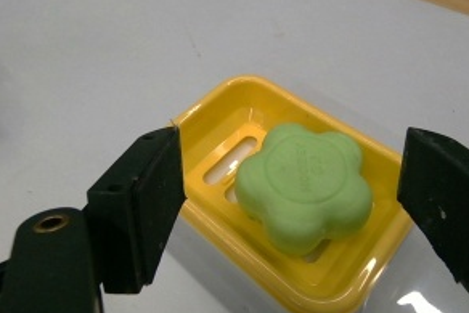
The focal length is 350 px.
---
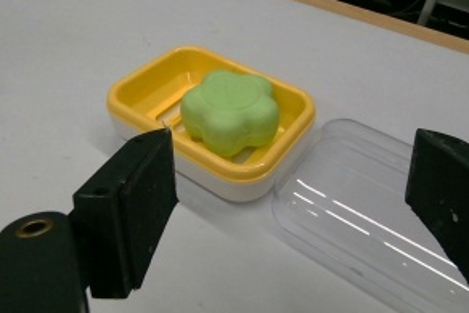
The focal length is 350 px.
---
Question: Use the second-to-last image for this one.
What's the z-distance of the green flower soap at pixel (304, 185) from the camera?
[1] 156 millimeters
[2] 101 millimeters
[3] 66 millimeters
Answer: [1]

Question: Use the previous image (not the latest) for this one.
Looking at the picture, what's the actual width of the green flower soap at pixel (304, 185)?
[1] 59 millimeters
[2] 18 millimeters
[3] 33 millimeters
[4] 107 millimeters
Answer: [1]

